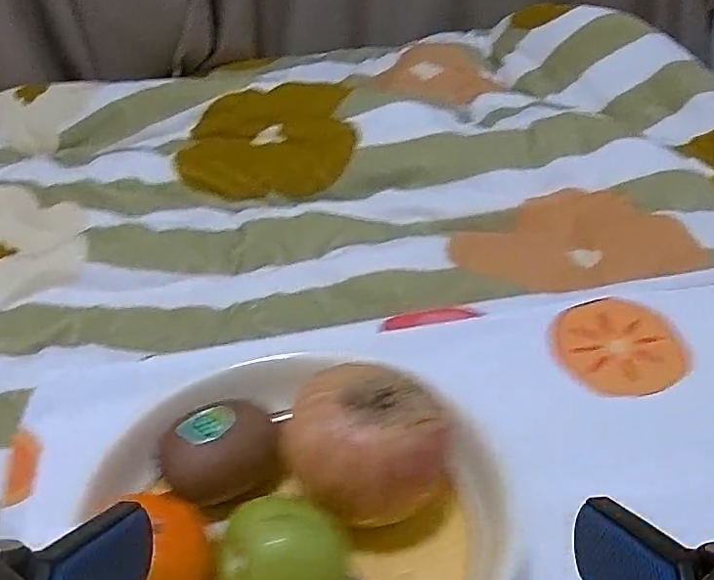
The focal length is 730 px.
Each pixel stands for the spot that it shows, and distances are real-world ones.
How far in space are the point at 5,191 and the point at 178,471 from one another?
79.0 cm

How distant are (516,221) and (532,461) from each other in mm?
516

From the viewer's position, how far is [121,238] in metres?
0.839

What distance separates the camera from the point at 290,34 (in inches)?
52.03

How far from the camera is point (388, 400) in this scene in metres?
0.297

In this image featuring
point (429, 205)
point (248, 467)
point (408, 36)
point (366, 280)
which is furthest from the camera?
point (408, 36)

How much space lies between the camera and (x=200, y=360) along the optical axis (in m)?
0.436

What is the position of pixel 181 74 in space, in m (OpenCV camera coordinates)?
(-0.310, -0.385, 1.234)

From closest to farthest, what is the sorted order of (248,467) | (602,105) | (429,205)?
(248,467) < (429,205) < (602,105)

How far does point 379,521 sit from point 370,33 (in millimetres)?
1240

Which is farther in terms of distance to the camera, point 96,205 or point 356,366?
point 96,205

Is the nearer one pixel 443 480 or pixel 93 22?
pixel 443 480

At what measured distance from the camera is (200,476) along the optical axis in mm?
309

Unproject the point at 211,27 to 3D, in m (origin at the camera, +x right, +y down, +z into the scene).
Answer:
(-0.252, -0.461, 1.204)

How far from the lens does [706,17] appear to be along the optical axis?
4.456 feet

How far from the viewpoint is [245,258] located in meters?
0.827

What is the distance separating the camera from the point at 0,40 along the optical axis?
118.1cm

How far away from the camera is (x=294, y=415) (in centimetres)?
29.8

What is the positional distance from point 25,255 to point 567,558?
0.762m

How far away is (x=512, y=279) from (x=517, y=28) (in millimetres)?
666

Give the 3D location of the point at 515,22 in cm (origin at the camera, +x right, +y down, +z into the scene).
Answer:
(28.1, -48.2, 122.6)

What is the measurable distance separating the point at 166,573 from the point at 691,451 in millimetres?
260

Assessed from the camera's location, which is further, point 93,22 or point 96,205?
point 93,22
